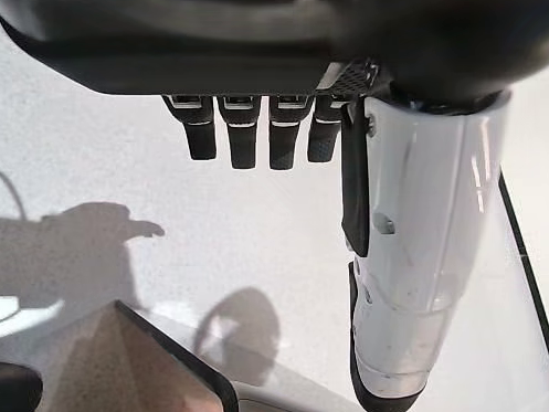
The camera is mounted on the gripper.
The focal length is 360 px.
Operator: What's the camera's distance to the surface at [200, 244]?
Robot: 22.3 in.
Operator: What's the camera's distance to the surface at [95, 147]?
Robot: 19.5 in.
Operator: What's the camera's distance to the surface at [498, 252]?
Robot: 44.7 in.
